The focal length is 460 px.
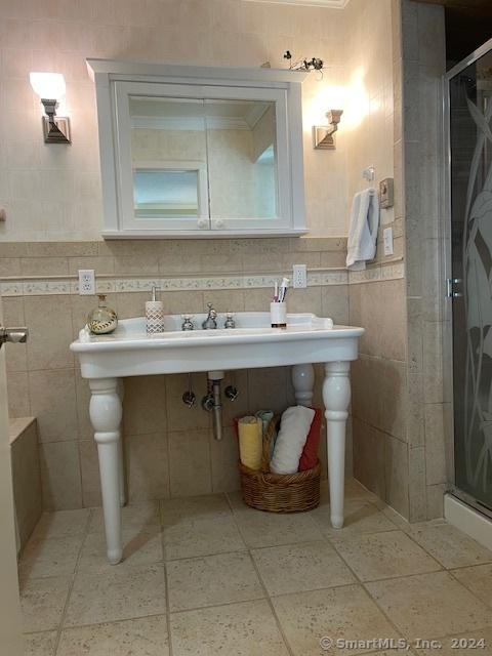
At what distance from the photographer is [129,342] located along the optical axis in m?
1.44

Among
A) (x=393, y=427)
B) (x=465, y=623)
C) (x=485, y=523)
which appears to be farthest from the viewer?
(x=393, y=427)

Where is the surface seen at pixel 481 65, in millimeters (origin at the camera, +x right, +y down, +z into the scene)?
(778, -869, 1527)

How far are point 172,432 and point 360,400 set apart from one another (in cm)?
87

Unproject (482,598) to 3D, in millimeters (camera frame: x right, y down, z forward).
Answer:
(664, 759, 1299)

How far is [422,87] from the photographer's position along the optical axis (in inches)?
66.3

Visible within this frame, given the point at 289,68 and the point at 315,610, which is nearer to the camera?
the point at 315,610

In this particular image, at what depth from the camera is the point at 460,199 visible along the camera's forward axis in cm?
164

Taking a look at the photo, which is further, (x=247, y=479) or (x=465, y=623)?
(x=247, y=479)

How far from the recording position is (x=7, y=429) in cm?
83

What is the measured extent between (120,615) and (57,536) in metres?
0.60

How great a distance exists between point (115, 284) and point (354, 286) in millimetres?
1068

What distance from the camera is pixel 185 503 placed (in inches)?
79.6

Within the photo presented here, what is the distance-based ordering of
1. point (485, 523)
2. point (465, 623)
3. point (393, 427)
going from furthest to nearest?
1. point (393, 427)
2. point (485, 523)
3. point (465, 623)

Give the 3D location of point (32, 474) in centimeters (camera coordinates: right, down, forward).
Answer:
(-86, 59, 186)

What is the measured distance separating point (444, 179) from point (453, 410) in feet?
2.80

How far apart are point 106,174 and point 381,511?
69.4 inches

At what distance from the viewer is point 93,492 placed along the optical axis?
2.02 m

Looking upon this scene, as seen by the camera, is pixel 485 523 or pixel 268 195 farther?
pixel 268 195

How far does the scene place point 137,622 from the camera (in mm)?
1264

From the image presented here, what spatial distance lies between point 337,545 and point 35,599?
0.98 meters

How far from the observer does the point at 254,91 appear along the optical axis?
199 cm

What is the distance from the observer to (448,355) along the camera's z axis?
173 cm
